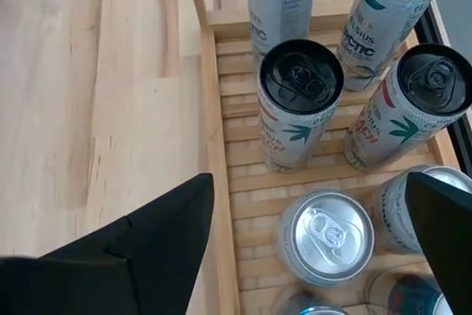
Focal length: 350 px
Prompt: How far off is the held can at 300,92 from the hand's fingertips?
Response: 120 millimetres

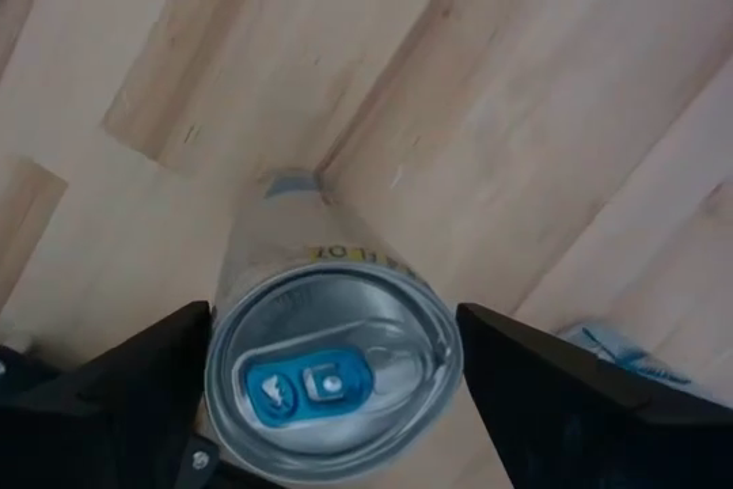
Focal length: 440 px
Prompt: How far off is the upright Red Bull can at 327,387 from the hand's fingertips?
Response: 29 millimetres

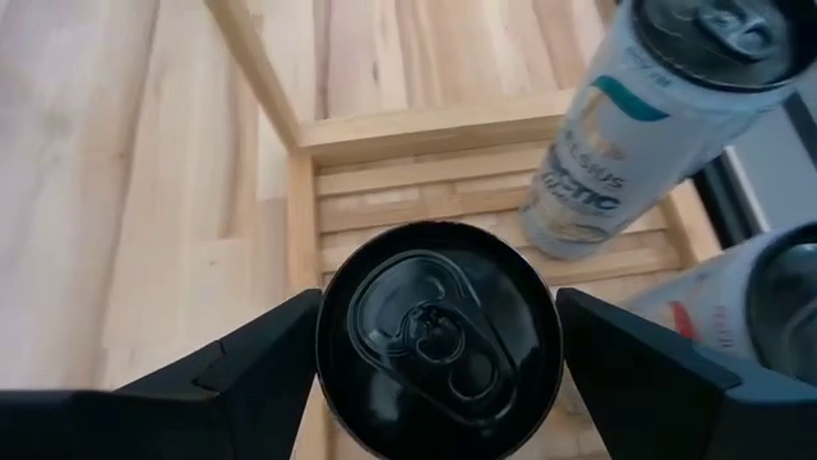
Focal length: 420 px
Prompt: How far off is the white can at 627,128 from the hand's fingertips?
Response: 92 millimetres

